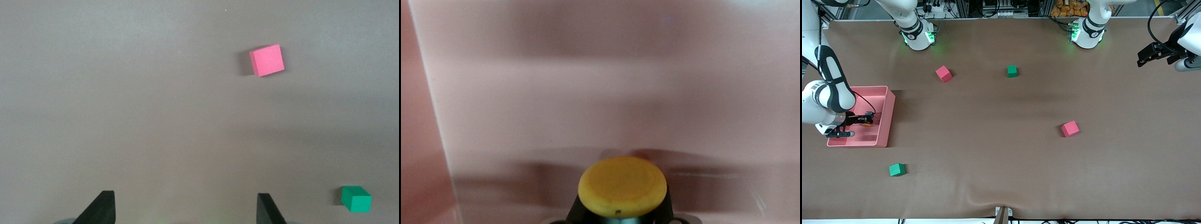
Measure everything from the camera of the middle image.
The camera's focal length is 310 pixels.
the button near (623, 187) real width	0.040 metres.
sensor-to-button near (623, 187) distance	0.137 metres.
